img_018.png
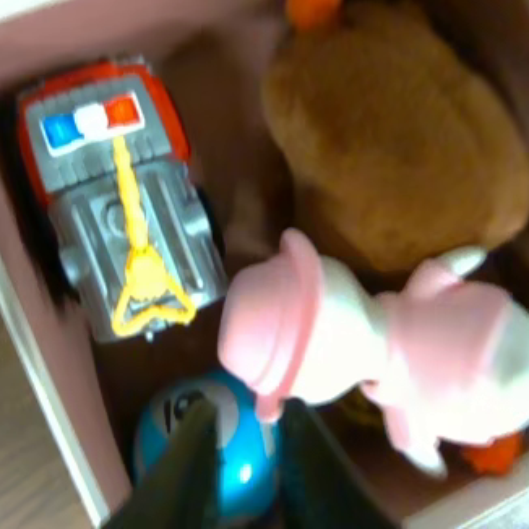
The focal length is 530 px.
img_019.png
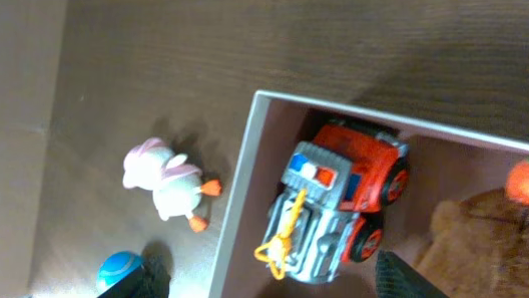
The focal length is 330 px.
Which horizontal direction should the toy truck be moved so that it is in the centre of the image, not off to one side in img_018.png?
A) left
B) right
B
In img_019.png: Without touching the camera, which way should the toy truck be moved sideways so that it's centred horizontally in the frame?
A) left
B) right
A
